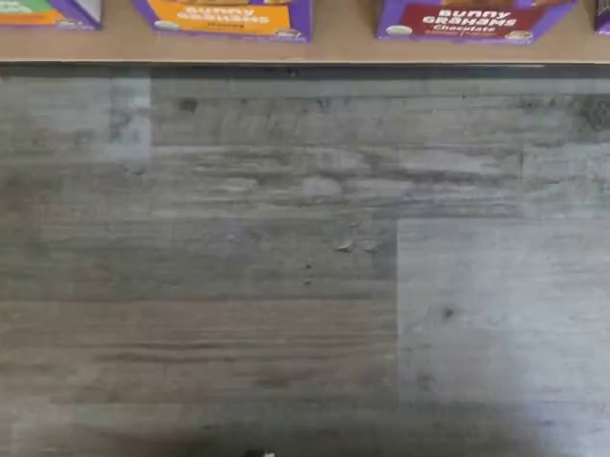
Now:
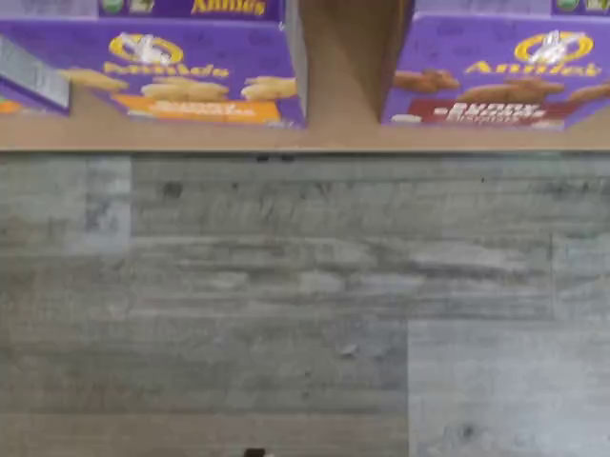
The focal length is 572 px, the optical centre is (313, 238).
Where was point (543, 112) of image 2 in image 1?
[515, 21]
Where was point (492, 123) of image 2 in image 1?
[472, 34]
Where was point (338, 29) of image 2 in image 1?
out of view
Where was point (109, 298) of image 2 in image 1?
[132, 201]
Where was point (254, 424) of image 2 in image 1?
[262, 310]
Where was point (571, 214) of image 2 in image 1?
[539, 126]
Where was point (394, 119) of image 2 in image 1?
[388, 30]
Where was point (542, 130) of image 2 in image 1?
[514, 42]
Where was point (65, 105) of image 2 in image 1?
[97, 17]
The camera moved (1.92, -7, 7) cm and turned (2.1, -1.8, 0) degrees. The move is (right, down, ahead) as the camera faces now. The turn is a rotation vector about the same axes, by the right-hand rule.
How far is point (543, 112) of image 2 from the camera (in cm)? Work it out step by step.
In image 1: (515, 21)
Lens distortion: small
Without the rotation = (515, 21) rotated by (-2.1, 1.8, 0) degrees = (533, 42)
Parallax in y = 42 − 112 = -70 px
Pixels from centre = 42 − 238 = -196 px
Depth = (focal length × move down − pixels from centre × move ahead) / parallax = (572 × (-7) − (-196) × 7) / (-70) = (-4004 − (-1372)) / (-70) = -2632 / (-70) = 37.6 cm
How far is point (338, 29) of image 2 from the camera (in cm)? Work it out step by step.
In image 1: out of view, so can't triangulate
Estimated depth ≈ 44.5 cm
